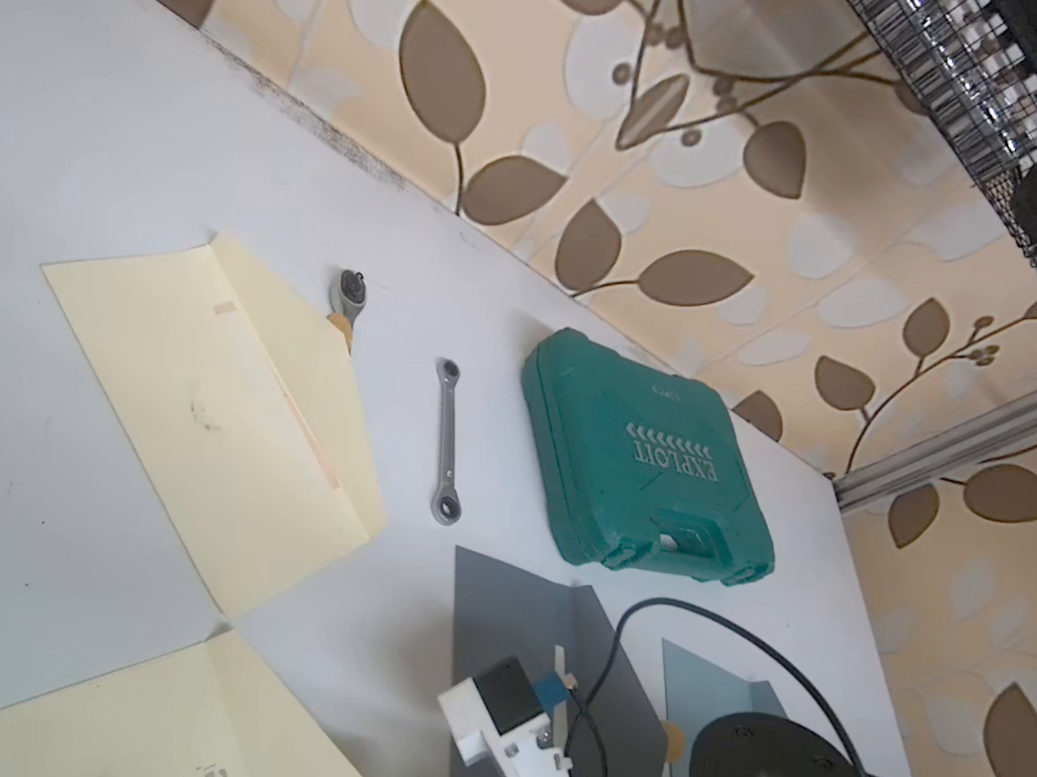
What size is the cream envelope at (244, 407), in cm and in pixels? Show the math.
Physical size ≈ 21.8 cm
Opposite edges: (166, 254), (326, 564)
Size in the image = √((326 - 166)² + (564 - 254)²) = 349 px
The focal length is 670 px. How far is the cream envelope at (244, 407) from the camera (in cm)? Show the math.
Distance from the camera = focal length × physical size / size in the image = 670 × 21.8 / 349 = 41.9 cm
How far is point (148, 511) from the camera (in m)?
0.36
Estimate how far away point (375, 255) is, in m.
0.56
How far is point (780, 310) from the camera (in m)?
0.74
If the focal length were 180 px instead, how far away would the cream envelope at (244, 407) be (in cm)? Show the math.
Distance from the camera = focal length × physical size / size in the image = 180 × 21.8 / 349 = 11.2 cm
